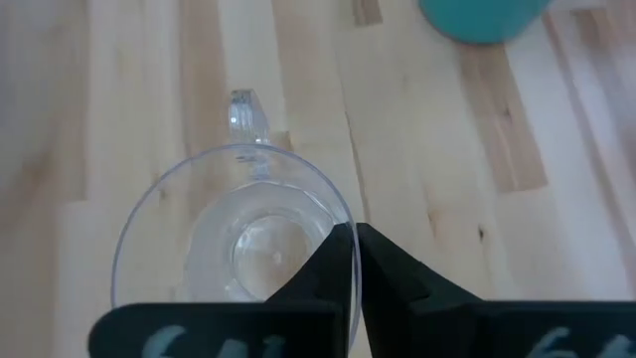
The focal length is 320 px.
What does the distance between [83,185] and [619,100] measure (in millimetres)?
403

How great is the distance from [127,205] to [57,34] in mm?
164

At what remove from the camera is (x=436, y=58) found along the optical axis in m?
0.250

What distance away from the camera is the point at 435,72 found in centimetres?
24.7

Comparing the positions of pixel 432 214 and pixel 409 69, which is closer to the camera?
pixel 432 214

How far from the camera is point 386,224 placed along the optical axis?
8.80 inches

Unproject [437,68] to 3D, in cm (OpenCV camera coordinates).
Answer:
(9.0, -8.8, 24.8)

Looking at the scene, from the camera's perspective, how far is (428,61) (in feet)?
0.819

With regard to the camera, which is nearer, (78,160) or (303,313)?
(303,313)

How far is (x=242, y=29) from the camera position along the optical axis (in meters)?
0.261

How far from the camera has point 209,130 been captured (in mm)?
243

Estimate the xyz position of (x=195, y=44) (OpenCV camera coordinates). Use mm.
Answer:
(-102, -112, 260)

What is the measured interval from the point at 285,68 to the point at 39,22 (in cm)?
21.5

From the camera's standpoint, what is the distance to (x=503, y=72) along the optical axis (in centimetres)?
24.5

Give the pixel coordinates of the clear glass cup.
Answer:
[234,239]

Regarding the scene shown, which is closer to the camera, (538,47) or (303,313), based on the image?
(303,313)

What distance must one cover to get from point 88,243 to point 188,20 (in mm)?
190

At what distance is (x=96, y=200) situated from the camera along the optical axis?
234 millimetres
